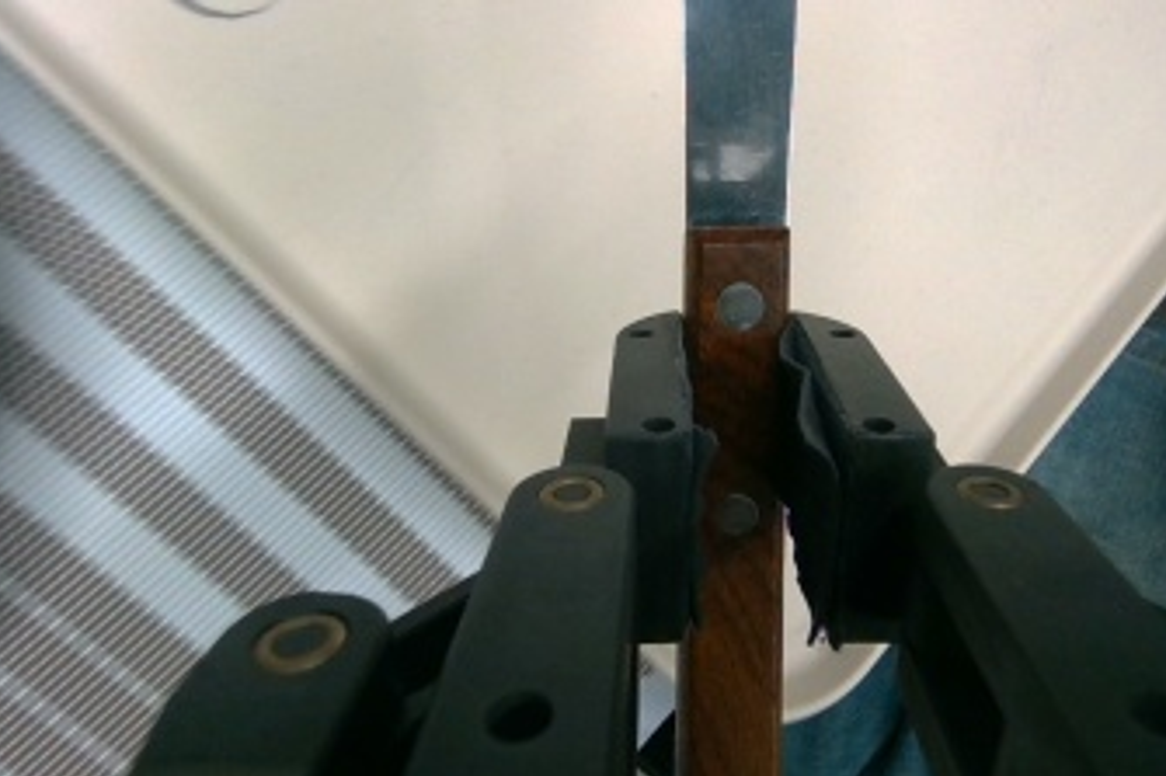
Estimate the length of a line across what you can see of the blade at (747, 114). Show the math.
Real span ~ 1.2 cm
Endpoints: (687, 114), (788, 114)
Apparent span = 788 - 687 = 101 px
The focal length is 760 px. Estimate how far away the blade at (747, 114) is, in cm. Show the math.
Depth = focal length * real span / apparent span = 760 * 1.2 / 101 = 9.0 cm
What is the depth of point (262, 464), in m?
0.156
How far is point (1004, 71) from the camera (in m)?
0.214
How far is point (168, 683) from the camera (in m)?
0.151
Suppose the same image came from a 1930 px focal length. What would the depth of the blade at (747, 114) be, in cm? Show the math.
Depth = focal length * real span / apparent span = 1930 * 1.2 / 101 = 22.9 cm
